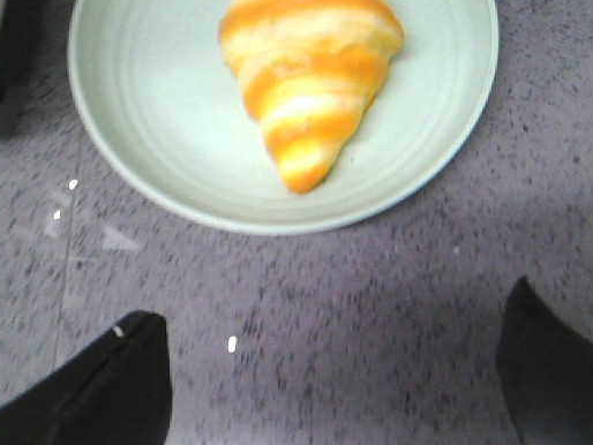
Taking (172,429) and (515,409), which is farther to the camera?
(172,429)

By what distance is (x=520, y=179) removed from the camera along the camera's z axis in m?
0.26

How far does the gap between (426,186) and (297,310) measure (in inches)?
3.27

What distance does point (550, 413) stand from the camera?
0.09 metres

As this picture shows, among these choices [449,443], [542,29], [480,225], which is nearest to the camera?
[449,443]

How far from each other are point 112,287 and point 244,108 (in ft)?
0.34

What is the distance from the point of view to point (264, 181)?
263 mm

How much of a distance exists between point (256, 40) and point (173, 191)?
0.07 metres

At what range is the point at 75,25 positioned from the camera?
263 millimetres

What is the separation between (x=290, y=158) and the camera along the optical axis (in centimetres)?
24.4

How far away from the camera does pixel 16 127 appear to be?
0.932ft

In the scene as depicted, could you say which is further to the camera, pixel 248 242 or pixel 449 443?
pixel 248 242

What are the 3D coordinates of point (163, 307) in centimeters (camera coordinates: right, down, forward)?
(-5.9, 3.7, 25.7)

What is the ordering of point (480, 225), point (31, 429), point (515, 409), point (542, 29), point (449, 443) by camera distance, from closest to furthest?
point (31, 429) → point (515, 409) → point (449, 443) → point (480, 225) → point (542, 29)

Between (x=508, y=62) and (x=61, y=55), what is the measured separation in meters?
0.23

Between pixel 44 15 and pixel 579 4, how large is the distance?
0.914ft

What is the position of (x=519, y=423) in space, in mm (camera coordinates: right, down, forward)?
(41, 37, 106)

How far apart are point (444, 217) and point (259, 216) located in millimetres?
86

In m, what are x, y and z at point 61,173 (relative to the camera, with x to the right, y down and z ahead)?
(-0.112, -0.024, 0.276)

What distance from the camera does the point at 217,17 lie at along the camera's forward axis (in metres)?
0.29

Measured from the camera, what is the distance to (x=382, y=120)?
0.880 feet

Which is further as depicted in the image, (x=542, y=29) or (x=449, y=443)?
(x=542, y=29)

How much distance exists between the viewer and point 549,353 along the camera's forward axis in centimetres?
9.2
